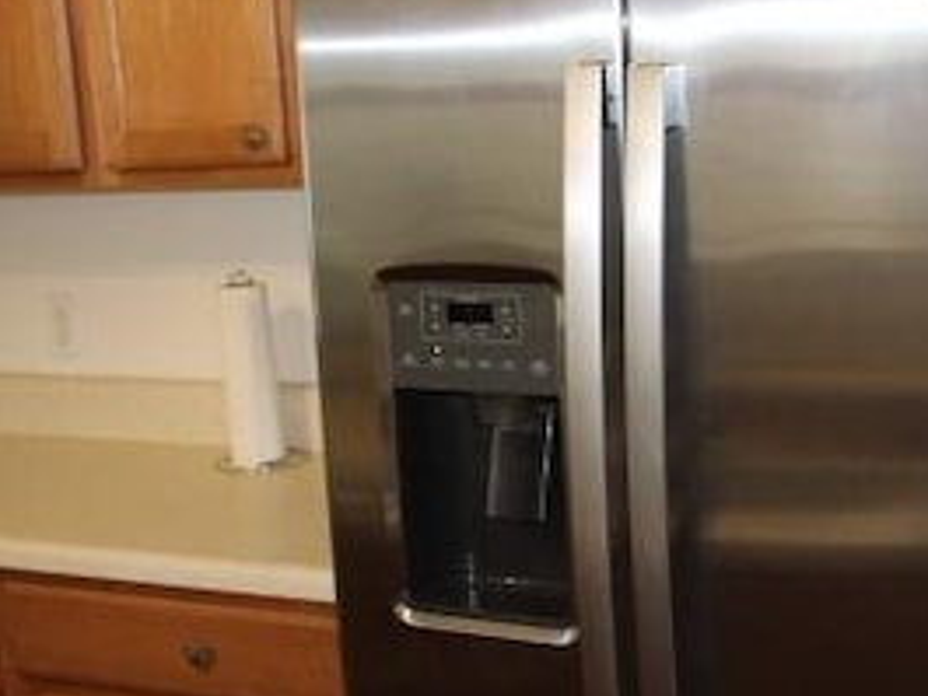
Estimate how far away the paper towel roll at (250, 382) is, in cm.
276.2
